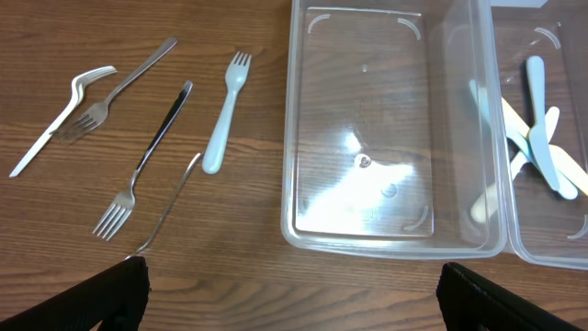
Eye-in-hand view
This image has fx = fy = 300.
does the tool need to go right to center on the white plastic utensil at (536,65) yes
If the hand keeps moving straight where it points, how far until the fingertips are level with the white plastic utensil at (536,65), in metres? 0.318
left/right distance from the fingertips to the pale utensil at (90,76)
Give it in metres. left by 0.251
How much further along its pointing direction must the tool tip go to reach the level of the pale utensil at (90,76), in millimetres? 302
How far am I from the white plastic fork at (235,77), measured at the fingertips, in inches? 12.4
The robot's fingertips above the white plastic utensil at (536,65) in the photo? no
